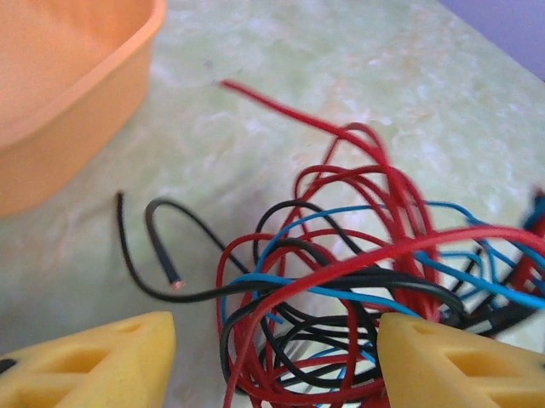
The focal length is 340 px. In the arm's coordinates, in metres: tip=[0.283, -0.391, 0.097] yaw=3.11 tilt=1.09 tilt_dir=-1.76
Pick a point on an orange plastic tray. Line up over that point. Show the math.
Orange plastic tray: pixel (77, 55)
Where the gripper would land: (276, 308)
Error right in the picture ≈ -0.116 m
Error up in the picture ≈ 0.170 m
Picture right, in the arm's axes = (cos(yaw), sin(yaw)) = (cos(3.11), sin(3.11)) = (-1.000, 0.032)
Picture up, in the arm's axes = (-sin(yaw), cos(yaw)) = (-0.032, -1.000)
Move = error right × picture right + error up × picture up = -0.116 × (-1.000, 0.032) + 0.170 × (-0.032, -1.000) = (0.111, -0.174) m
New position = tip + move = (0.283, -0.391) + (0.111, -0.174) = (0.394, -0.565) m
Length of the move = √(0.111² + (-0.174)²) = 0.206 m
Lined up already (within 0.02 m)? 0.206 ≥ 0.02, so no
